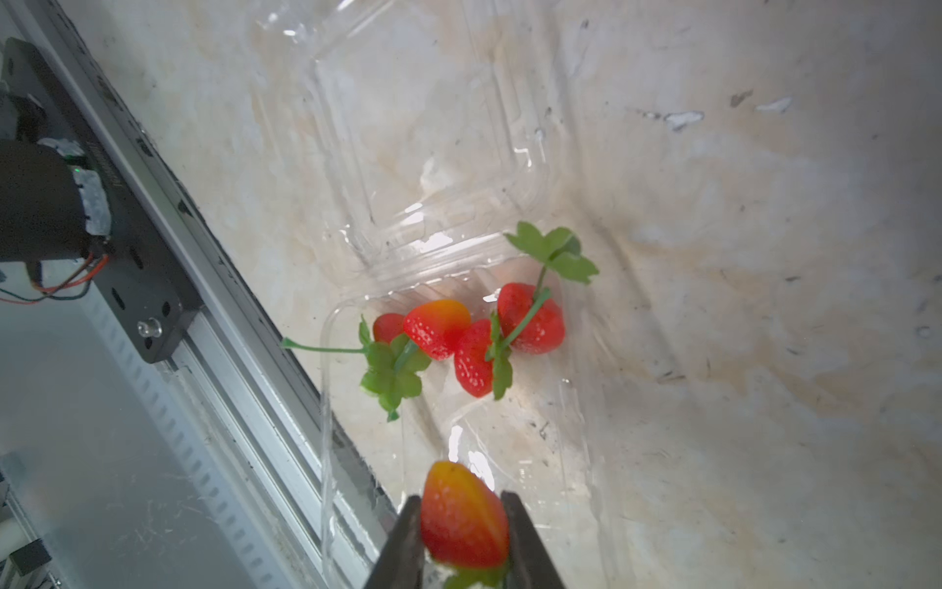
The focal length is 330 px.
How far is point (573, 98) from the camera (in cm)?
10.7
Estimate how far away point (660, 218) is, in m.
0.10
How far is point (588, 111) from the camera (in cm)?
10.6
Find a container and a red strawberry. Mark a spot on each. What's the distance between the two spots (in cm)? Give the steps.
Container: at (423, 99), depth ≈ 12.5 cm
Red strawberry: at (466, 530), depth ≈ 7.6 cm
Gap in the image plane ≈ 12.2 cm
Depth gap = 12.5 − 7.6 = 4.9 cm
Total distance = √(gap in the image plane² + depth gap²) = √(12.2² + 4.9²) = 13.1 cm
